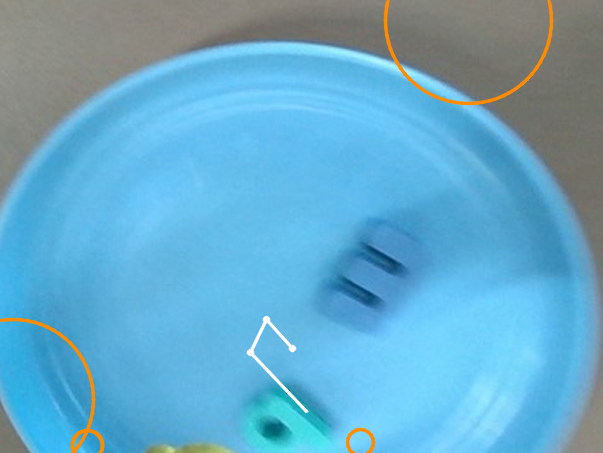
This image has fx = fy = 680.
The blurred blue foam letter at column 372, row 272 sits 224 millimetres from the camera.
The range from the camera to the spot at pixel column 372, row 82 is 200 millimetres.
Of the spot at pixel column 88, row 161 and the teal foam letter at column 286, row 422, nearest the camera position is the spot at pixel column 88, row 161.
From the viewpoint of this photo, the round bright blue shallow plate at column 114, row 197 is 218 millimetres away.
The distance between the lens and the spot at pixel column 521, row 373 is 235 millimetres.
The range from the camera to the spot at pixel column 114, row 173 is 215 millimetres.
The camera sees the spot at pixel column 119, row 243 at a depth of 225 millimetres.
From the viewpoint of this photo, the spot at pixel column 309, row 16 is 208 millimetres away.
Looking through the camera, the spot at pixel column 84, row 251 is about 224 millimetres away.
